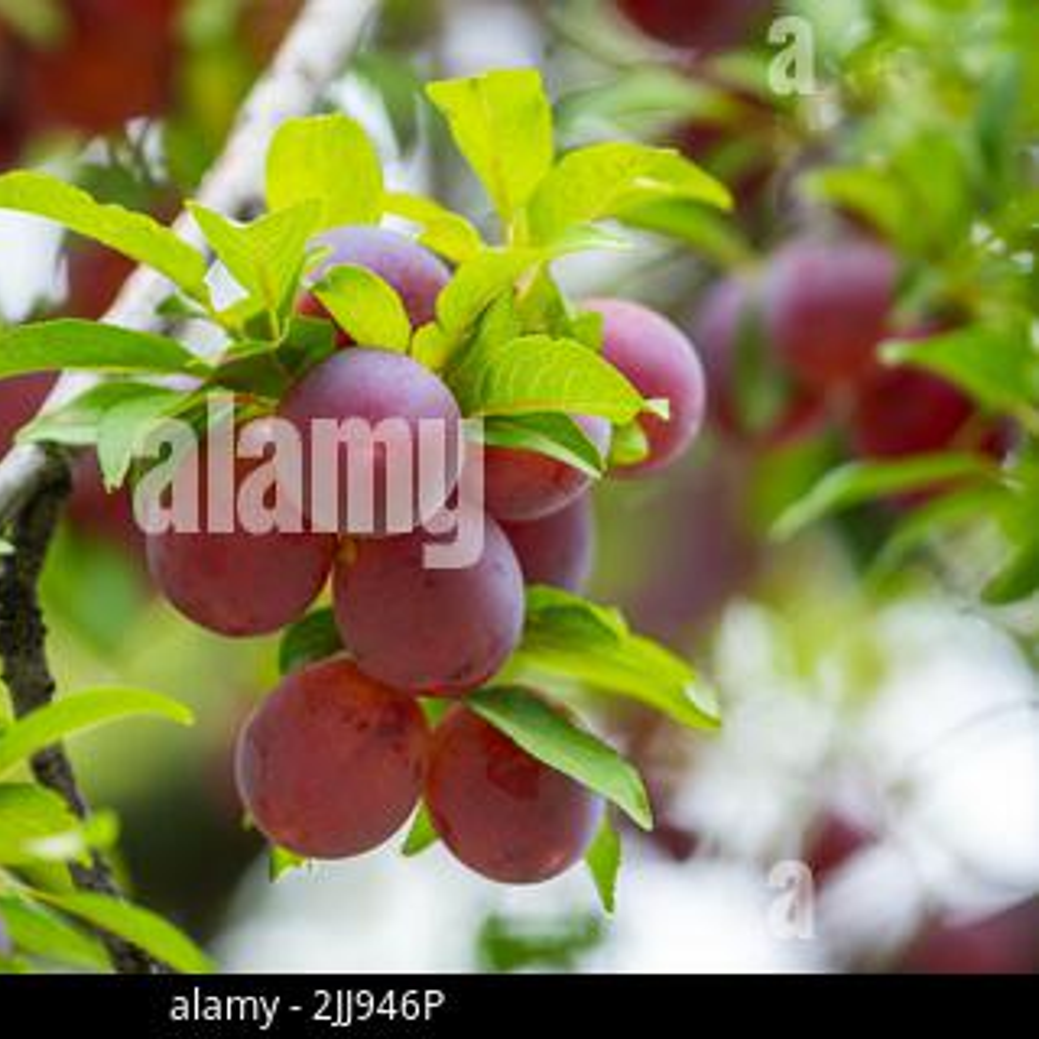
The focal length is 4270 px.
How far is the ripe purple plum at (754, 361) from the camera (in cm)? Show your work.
Edges: (710, 289), (797, 437)
True span ≈ 4.5 cm
Span in the image = √((797 - 710)² + (437 - 289)²) = 172 px
Distance = focal length · true span / span in the image = 4270 · 4.5 / 172 = 111.7 cm
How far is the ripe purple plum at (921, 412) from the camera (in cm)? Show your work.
Edges: (852, 413), (975, 412)
True span ≈ 3.1 cm
Span in the image = √((975 - 852)² + (413 - 412)²) = 123 px
Distance = focal length · true span / span in the image = 4270 · 3.1 / 123 = 107.6 cm
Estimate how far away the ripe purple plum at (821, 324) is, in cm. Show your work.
Edges: (831, 239), (830, 390)
True span ≈ 3.9 cm
Span in the image = √((831 - 830)² + (390 - 239)²) = 151 px
Distance = focal length · true span / span in the image = 4270 · 3.9 / 151 = 110.3 cm
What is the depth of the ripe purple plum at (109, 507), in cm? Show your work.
Edges: (89, 448), (113, 544)
True span ≈ 2.6 cm
Span in the image = √((113 - 89)² + (544 - 448)²) = 99 px
Distance = focal length · true span / span in the image = 4270 · 2.6 / 99 = 112.1 cm
